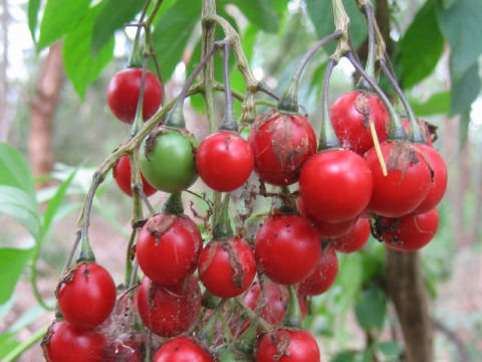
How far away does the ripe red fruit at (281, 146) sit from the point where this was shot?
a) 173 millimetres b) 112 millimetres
b)
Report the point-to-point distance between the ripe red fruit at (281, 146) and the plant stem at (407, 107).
22 millimetres.
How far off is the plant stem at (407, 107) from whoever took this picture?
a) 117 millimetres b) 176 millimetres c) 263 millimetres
a)
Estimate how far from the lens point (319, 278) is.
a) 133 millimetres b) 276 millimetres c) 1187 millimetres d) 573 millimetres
a)
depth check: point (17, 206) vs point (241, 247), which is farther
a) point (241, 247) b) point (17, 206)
b)
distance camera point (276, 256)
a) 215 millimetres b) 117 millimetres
b)
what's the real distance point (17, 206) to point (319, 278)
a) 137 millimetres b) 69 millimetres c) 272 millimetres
b)
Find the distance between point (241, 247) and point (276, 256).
6 millimetres.
